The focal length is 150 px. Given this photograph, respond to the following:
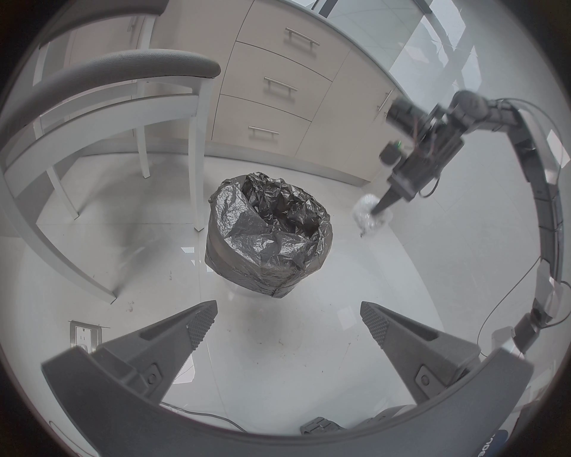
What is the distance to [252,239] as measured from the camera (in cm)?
23.9

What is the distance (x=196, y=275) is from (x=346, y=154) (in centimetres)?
104.0

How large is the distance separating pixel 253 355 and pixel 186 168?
0.769m

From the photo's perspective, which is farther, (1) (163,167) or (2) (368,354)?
(1) (163,167)

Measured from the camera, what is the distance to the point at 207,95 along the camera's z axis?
7.63 inches

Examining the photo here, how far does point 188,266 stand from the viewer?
0.387 meters

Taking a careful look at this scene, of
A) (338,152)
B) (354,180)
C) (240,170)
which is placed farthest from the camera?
(354,180)

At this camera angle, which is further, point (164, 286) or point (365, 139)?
point (365, 139)

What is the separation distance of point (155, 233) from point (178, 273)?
0.523 ft

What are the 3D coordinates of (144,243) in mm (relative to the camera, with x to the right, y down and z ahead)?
(-425, 44, 361)

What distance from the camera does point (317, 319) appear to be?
436 millimetres

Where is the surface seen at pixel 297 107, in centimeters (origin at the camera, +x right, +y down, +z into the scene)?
(5.9, -56.9, 60.4)

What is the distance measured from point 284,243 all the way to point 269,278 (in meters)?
0.056

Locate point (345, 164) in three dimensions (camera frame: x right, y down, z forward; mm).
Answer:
(419, -449, 982)

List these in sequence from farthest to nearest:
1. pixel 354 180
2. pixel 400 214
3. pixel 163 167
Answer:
pixel 354 180
pixel 400 214
pixel 163 167

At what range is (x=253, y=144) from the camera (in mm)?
709

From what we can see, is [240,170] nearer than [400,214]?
Yes

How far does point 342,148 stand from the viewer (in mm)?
867

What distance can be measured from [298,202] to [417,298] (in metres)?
0.959

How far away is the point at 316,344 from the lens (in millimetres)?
383

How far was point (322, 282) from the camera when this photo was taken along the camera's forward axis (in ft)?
1.750

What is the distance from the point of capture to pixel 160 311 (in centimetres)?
28.5

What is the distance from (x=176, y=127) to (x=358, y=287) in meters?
1.047
